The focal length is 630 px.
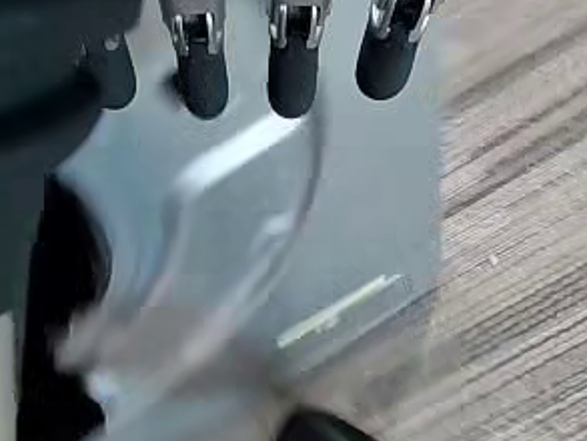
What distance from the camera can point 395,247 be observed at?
0.394 metres

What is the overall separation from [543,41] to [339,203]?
411mm

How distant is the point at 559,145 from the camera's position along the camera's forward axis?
58.5 centimetres

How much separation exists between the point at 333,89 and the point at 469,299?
36.1 cm

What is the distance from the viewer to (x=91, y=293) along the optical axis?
26.1 cm

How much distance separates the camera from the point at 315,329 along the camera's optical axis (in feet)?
1.464

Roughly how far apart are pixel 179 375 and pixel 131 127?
22.6 cm

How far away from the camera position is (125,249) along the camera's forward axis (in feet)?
0.823

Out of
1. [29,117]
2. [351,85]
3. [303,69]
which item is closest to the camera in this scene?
[29,117]

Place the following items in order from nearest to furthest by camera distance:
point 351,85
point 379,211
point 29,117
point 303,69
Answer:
point 29,117, point 303,69, point 351,85, point 379,211

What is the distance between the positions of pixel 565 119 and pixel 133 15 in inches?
23.16

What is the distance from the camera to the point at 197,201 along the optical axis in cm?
24.8

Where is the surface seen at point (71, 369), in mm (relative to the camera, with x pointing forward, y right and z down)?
(298, -110, 73)

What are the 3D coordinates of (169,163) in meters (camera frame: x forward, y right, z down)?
(0.225, -0.045, -0.020)

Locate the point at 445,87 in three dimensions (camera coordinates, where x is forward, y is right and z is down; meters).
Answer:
(0.622, 0.141, -0.124)

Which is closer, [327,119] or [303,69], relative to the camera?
[303,69]

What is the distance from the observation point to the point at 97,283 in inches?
10.20

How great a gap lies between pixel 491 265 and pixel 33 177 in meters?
0.532

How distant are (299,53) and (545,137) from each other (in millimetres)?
498

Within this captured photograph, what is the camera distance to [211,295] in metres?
0.311

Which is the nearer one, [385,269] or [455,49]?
[385,269]

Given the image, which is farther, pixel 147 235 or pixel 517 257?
pixel 517 257

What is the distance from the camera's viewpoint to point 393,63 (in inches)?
5.78
